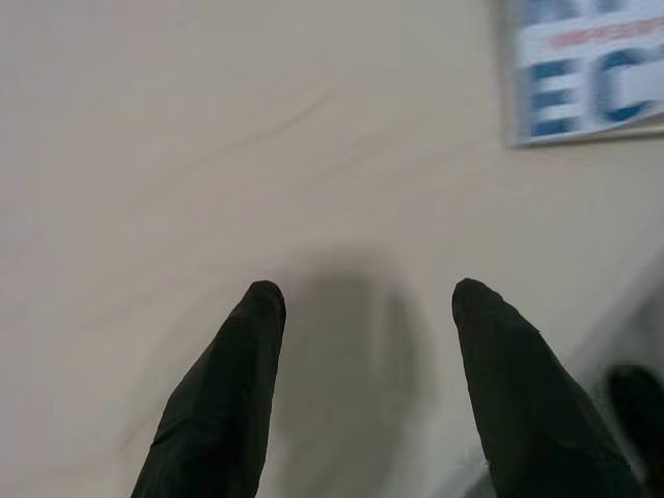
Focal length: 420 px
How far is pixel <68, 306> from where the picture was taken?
26.1 cm
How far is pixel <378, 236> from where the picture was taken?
24.2 cm
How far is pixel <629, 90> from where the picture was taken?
22.3 cm
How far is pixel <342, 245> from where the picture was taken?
24.4 cm
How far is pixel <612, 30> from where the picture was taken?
22.1 cm
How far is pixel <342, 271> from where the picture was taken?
24.0 cm
